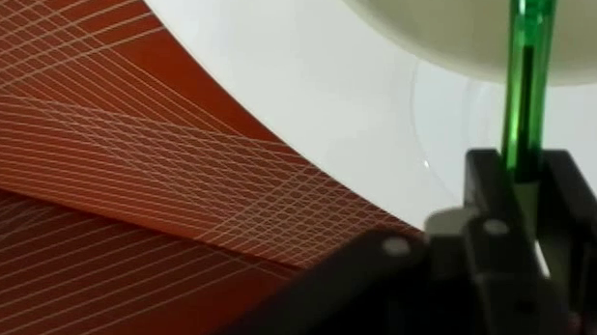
Question: Depth reading at point (355, 268)? [m] Format: JSON
Answer: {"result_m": 0.115}

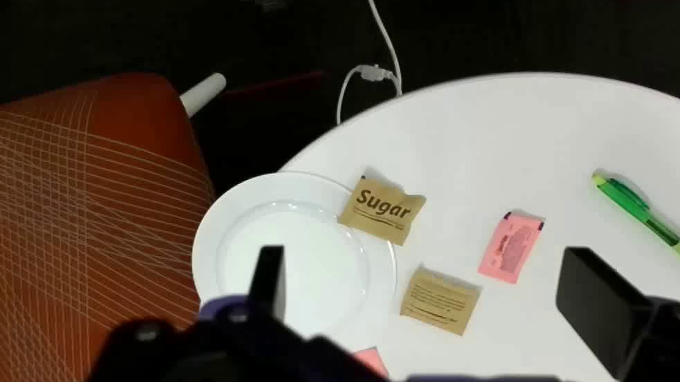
Question: Depth reading at point (603, 94)? [m] Format: JSON
Answer: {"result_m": 0.405}

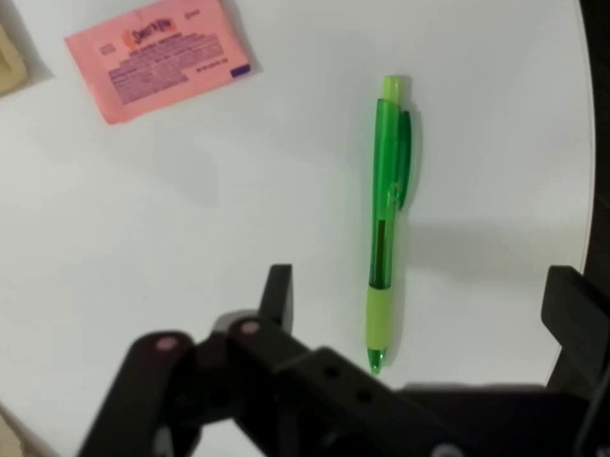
Question: Depth reading at point (77, 266)? [m] Format: JSON
Answer: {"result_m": 0.216}

